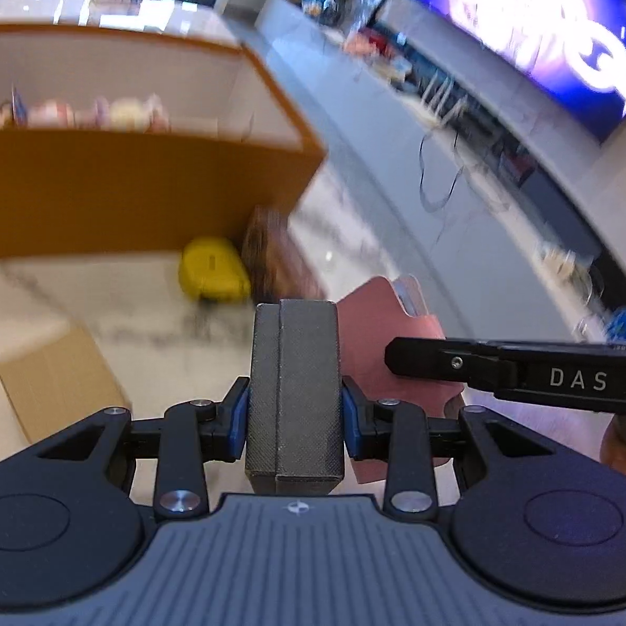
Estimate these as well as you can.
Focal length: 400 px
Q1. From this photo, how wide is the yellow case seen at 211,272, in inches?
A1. 2.1 in.

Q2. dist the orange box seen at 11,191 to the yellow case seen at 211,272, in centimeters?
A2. 16.0 cm.

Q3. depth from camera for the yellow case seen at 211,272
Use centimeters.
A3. 29.6 cm.

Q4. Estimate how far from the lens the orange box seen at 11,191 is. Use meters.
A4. 0.195 m.

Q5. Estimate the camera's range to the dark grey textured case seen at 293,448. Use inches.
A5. 4.8 in.

